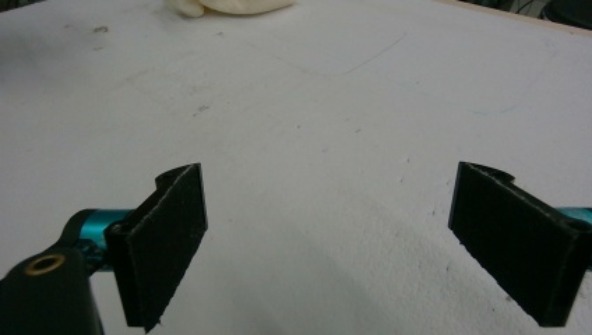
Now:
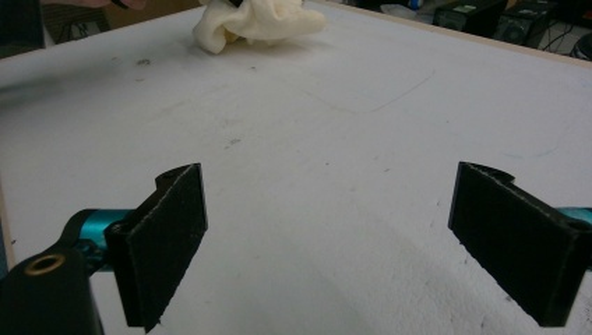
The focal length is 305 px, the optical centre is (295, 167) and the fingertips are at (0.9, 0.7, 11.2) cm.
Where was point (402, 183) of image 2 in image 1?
[374, 142]
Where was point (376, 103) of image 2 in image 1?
[347, 66]
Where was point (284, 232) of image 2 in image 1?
[256, 194]
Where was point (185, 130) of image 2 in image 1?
[149, 99]
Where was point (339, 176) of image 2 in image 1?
[311, 138]
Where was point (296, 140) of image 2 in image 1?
[267, 104]
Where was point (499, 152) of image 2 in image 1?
[466, 110]
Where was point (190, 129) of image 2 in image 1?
[155, 97]
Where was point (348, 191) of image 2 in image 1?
[320, 152]
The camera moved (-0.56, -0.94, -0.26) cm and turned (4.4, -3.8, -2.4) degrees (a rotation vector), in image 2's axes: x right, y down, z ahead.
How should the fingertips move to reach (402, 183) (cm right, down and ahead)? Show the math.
Same point in image 1: (374, 142)
Lens distortion: small
Without the rotation = (374, 142) rotated by (-4.4, 3.8, 2.4) degrees = (396, 169)
Parallax in y = 169 - 183 = -14 px
Pixels from centre = 169 - 167 = 2 px
Depth = (focal length * move down - pixels from centre * move ahead) / parallax = (305 * (-0.94) - 2 * (-0.26)) / (-14) = (-286.7 - (-0.52)) / (-14) = -286.18 / (-14) = 20.4 cm
Right of the camera = (x - centre x) * depth / focal length = (402 - 295) * 20.4 / 305 = 7.2 cm
Down from the camera = (y - centre y) * depth / focal length = (183 - 167) * 20.4 / 305 = 1.1 cm
Offset = (right, down, depth) - fingertips = (7.2, 1.1, 20.4) - (0.9, 0.7, 11.2) = (6.3, 0.4, 9.2) cm
If I closed now, would that point be between the fingertips? no
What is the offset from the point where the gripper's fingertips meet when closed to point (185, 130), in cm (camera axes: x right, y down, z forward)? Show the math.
Same point in image 1: (149, 99)
Lens distortion: small
Without the rotation = (149, 99) rotated by (-4.4, 3.8, 2.4) degrees = (177, 119)
Parallax in y = 119 - 130 = -11 px
Pixels from centre = 119 - 167 = -48 px
Depth = (focal length * move down - pixels from centre * move ahead) / parallax = (305 * (-0.94) - (-48) * (-0.26)) / (-11) = (-286.7 - 12.48) / (-11) = -299.18 / (-11) = 27.2 cm
Right of the camera: about -10.0 cm
Down from the camera: about -3.3 cm
Offset = (right, down, depth) - fingertips = (-10.0, -3.3, 27.2) - (0.9, 0.7, 11.2) = (-10.9, -4.0, 16.0) cm
If I closed now, would that point be between the fingertips? no
